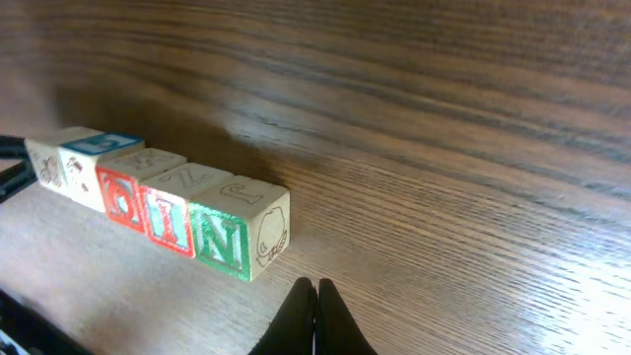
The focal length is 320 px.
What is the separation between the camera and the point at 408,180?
114 millimetres

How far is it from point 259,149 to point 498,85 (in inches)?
3.61

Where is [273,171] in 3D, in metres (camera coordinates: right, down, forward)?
(-0.017, -0.002, 0.140)

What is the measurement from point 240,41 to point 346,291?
11.6 cm

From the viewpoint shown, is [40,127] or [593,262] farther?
[40,127]

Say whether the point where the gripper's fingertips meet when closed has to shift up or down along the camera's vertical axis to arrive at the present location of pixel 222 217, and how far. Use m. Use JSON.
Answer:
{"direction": "up", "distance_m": 0.020}

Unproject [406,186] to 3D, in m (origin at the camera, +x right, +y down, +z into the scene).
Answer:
(0.034, 0.004, 0.115)

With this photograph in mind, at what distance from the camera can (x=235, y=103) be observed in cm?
13.7

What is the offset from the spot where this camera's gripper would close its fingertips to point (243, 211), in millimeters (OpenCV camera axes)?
(-26, -22, 26)

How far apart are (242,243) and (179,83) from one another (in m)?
0.081

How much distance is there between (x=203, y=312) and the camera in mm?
208

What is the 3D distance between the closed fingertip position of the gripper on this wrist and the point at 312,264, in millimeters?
55

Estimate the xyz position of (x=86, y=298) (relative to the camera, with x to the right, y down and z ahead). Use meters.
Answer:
(-0.212, 0.114, 0.296)

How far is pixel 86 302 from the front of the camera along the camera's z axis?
0.299m

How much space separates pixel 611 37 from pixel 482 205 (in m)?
0.054

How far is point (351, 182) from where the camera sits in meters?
0.125

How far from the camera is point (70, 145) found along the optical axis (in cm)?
16.3

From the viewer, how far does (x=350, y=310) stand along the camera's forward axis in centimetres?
14.8

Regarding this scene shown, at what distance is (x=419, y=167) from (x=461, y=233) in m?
0.028

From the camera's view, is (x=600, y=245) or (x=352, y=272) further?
(x=352, y=272)

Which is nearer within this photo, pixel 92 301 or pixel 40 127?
pixel 40 127

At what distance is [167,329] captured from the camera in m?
0.242

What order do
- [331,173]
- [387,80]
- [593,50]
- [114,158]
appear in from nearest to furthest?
[593,50]
[387,80]
[331,173]
[114,158]

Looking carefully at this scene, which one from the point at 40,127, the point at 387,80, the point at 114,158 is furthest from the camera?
the point at 40,127

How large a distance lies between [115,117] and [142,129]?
0.022 meters

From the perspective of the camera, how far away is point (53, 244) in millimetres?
286

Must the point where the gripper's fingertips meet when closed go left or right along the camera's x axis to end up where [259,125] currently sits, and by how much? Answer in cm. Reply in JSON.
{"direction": "left", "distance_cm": 2.2}
